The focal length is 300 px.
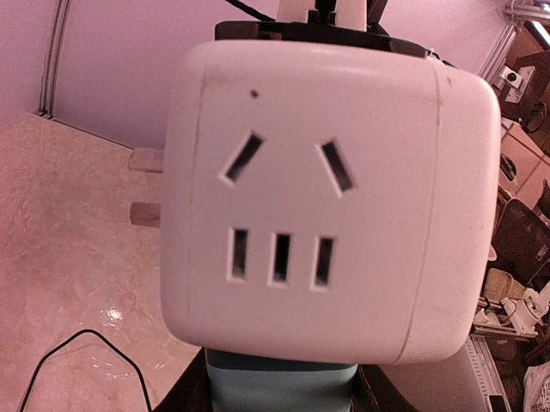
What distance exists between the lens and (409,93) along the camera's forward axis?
44mm

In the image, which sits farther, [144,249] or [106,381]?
[144,249]

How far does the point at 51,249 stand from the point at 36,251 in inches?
0.98

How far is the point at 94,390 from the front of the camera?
262 millimetres

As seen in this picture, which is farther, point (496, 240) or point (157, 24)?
point (496, 240)

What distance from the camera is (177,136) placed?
4.8 cm

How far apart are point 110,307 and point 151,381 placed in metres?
0.12

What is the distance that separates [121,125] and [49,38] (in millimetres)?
320

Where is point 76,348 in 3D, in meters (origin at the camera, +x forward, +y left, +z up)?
(0.289, 0.244, -0.175)

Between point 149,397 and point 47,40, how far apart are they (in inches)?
31.49

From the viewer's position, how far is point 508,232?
1.43m

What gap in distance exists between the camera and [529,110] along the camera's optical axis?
0.51 m

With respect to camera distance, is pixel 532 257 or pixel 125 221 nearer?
pixel 125 221

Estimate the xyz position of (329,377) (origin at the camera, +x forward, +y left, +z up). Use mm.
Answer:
(71, -14, -45)

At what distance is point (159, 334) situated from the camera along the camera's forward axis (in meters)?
0.36

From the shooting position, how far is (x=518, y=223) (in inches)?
54.69

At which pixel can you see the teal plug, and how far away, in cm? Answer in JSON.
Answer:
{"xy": [284, 386], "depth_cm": 7.0}

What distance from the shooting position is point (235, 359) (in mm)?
70
